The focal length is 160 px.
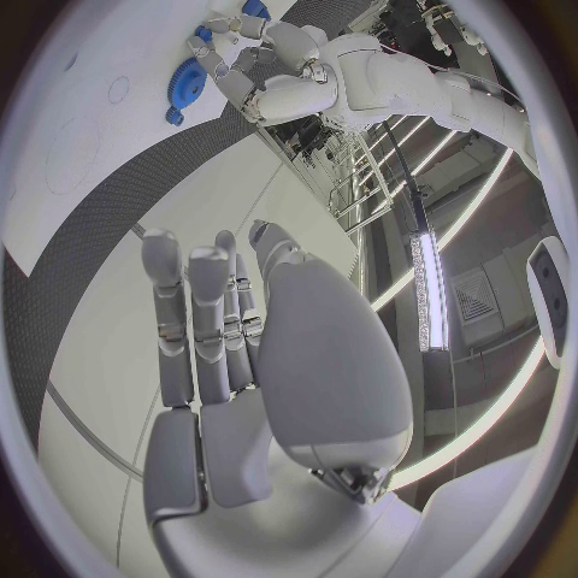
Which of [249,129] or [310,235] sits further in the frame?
[310,235]

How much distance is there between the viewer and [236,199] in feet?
3.011

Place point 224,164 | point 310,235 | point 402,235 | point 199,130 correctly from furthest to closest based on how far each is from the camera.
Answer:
point 402,235, point 310,235, point 224,164, point 199,130

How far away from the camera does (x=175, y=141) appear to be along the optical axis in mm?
196

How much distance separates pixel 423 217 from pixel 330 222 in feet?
2.352

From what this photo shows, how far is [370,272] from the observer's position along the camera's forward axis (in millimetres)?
2117

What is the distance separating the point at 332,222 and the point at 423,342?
0.915 m

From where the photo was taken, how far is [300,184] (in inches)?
40.56

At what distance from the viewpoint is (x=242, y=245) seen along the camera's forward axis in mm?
953

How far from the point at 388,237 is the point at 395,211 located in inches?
15.18

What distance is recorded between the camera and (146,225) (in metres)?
0.736

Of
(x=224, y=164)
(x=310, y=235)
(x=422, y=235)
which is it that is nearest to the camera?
(x=422, y=235)

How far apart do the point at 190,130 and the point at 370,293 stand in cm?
228.5

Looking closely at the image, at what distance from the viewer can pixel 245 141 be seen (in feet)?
2.814

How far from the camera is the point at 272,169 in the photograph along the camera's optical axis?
960 millimetres

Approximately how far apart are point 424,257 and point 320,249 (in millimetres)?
735

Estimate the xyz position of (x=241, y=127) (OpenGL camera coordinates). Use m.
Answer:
(-0.133, 0.410, -0.405)

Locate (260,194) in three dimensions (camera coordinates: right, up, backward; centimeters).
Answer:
(-14.5, 48.0, -96.2)

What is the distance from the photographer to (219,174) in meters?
0.851

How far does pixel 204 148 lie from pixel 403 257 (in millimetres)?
2264

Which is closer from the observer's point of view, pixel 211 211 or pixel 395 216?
pixel 211 211

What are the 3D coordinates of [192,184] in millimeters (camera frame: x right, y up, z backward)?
(-549, 499, -807)

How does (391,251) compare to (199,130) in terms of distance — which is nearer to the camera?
(199,130)
